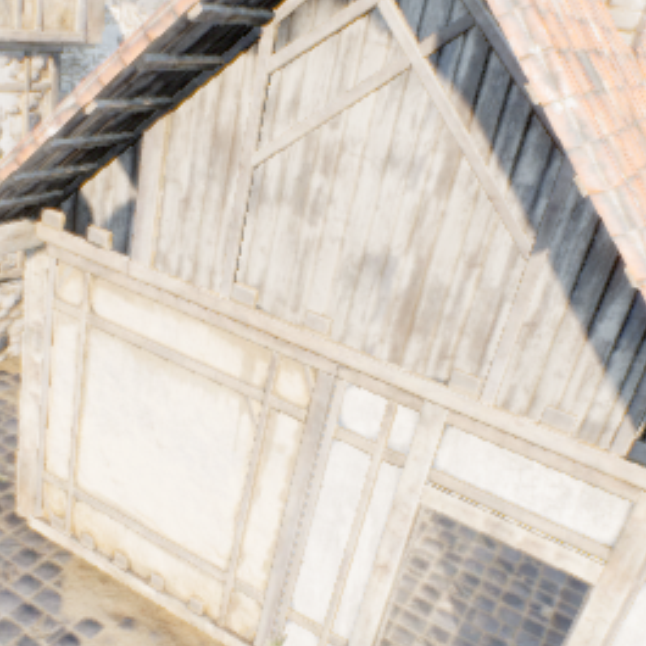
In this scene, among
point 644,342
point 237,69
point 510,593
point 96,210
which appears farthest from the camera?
point 510,593

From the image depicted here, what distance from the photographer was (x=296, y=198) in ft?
16.7

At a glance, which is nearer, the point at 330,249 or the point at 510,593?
the point at 330,249

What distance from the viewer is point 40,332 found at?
6.66 meters

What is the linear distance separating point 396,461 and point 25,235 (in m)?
3.36

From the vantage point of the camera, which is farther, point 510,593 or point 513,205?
point 510,593

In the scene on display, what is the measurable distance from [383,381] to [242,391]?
1.22 metres

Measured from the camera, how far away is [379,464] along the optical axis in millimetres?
5445

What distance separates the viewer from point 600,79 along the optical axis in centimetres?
428

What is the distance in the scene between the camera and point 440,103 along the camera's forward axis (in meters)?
4.51

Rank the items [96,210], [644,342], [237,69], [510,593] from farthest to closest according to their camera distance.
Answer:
[510,593] → [96,210] → [237,69] → [644,342]

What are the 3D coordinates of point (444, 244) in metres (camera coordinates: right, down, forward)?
(0.71, -0.45, 4.73)

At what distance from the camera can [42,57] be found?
9.44 m

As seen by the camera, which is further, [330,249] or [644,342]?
[330,249]

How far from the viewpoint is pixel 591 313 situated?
174 inches

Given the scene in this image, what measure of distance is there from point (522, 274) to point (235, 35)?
2239 millimetres

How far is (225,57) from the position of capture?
16.4 ft

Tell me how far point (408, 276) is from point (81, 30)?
6685 millimetres

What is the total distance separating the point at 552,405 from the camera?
4.69 meters

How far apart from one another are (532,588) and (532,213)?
5219mm

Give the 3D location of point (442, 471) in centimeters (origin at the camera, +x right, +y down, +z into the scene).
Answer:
(79, 101, 527)

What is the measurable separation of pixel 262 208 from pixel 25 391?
3.21 meters

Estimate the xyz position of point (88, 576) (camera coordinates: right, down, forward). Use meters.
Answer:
(-2.18, 2.36, 6.97)
